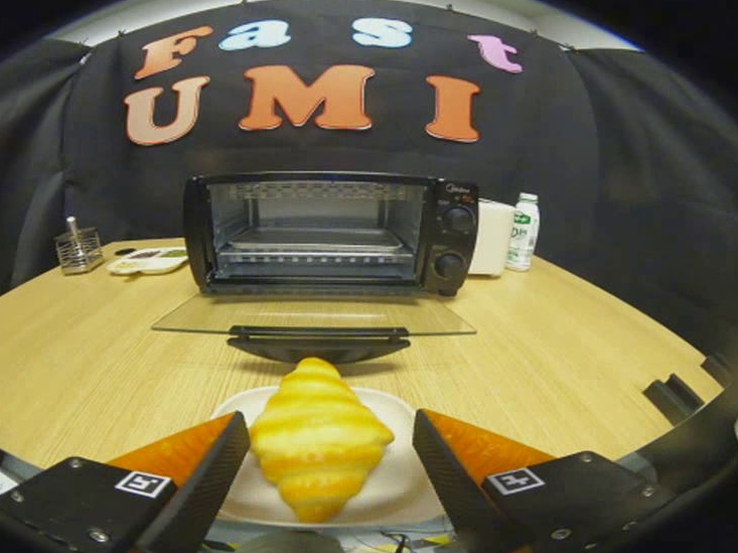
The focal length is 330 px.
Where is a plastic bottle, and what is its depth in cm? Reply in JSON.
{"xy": [523, 231], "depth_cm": 53.0}
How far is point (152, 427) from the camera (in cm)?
19.3
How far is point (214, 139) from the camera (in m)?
0.782
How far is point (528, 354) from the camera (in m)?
0.287
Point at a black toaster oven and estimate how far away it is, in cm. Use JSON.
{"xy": [456, 236], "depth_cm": 36.9}
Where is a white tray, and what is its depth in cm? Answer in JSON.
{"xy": [149, 260], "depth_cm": 58.0}
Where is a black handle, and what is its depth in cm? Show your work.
Position in the image: (318, 341)
Opposite edges: (226, 344), (408, 346)
Size in the image = sqrt((408 - 226)^2 + (346 - 344)^2) = 182 px
Real size ≈ 15.1 cm
Distance = focal length * real size / size in the image = 330 * 15.1 / 182 = 27.4 cm
